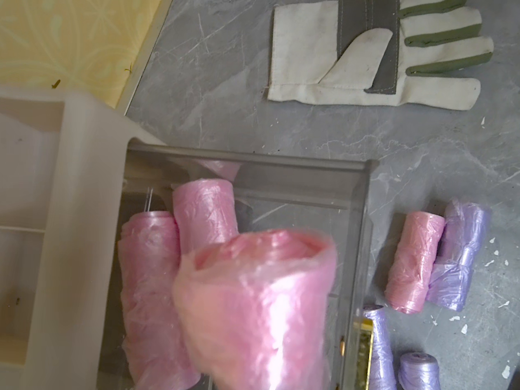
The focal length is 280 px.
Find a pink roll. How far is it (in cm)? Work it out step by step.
Position in the image: (406, 290)
Edge pixels: (400, 311), (425, 212)
Span in the image = √((425 − 400)² + (311 − 212)²) = 102 px
Physical span ≈ 10.1 cm
Distance = focal length × physical span ÷ span in the image = 280 × 10.1 ÷ 102 = 27.7 cm
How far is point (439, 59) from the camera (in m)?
0.325
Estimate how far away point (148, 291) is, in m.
0.159
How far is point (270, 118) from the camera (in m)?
0.363
